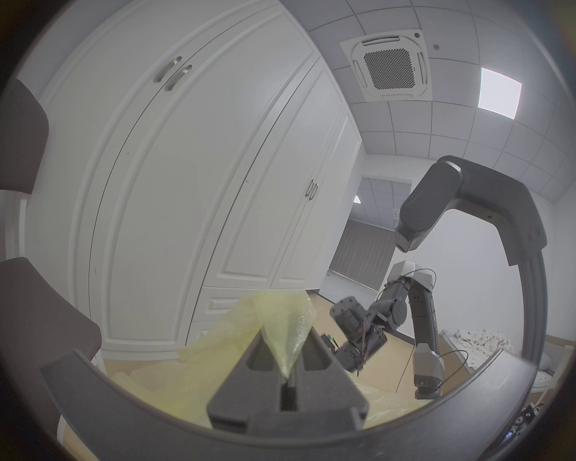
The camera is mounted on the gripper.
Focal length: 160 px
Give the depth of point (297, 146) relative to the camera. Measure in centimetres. Approximately 69.2 cm.
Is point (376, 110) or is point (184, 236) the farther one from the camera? Point (376, 110) is further away.
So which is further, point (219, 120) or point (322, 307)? I think point (322, 307).
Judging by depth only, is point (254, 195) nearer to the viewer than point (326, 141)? yes
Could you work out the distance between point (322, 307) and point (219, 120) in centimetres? I'd say 235.1 cm.
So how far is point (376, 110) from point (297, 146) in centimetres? Roughly 209.5 cm in a straight line.
